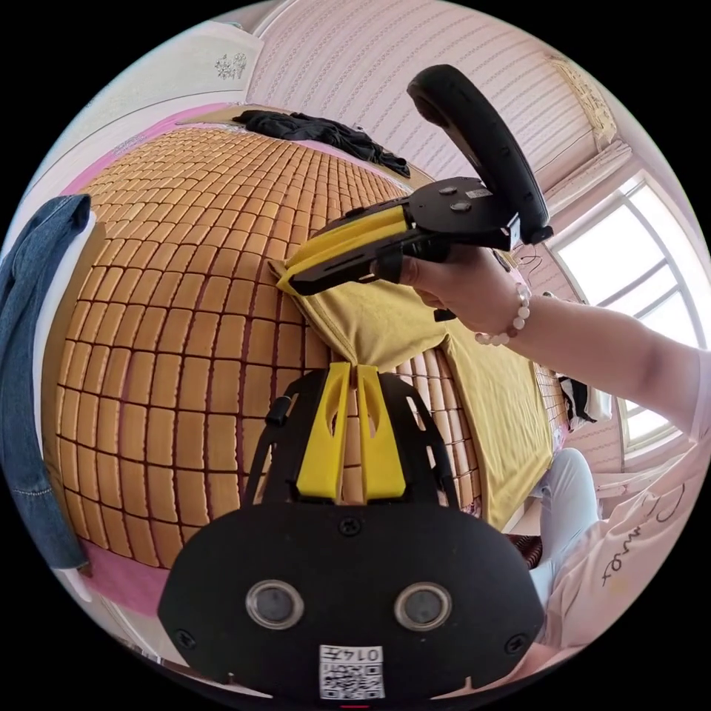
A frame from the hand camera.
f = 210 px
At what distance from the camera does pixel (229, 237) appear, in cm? 20.8 cm.
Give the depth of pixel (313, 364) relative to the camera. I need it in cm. 20.2 cm.
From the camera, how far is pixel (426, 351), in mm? 293 mm.
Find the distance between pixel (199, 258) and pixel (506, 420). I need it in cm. 56.8 cm.
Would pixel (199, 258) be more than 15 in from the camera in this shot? No.
